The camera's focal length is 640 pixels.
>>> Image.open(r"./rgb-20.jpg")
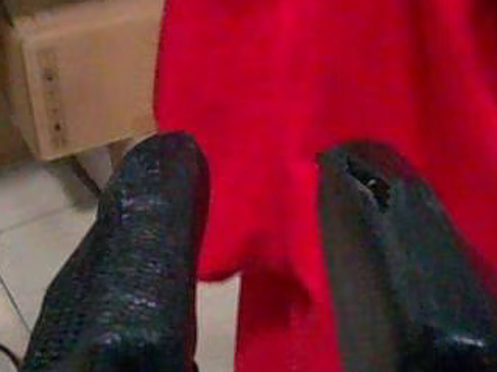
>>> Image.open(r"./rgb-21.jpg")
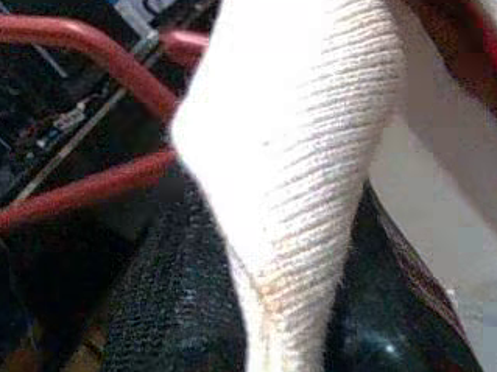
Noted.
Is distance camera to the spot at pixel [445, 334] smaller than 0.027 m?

no

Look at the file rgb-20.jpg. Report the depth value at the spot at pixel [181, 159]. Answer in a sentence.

The distance from the camera to the spot at pixel [181, 159] is 0.086 m.

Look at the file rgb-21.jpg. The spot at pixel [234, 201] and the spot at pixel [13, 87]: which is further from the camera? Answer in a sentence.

Comparing the spot at pixel [234, 201] with the spot at pixel [13, 87], the object at greater depth is the spot at pixel [13, 87].

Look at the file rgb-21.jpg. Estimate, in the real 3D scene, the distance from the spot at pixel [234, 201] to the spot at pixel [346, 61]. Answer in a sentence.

The straight-line distance between the spot at pixel [234, 201] and the spot at pixel [346, 61] is 0.018 m.

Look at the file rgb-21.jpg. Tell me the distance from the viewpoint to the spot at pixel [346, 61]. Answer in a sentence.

The camera sees the spot at pixel [346, 61] at a depth of 0.063 m.

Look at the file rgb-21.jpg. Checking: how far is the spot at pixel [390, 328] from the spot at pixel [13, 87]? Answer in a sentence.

The vector from the spot at pixel [390, 328] to the spot at pixel [13, 87] has a length of 0.918 m.

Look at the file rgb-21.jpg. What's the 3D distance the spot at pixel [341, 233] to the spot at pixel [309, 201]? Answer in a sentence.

Measured point to point, the spot at pixel [341, 233] and the spot at pixel [309, 201] are 0.005 m apart.

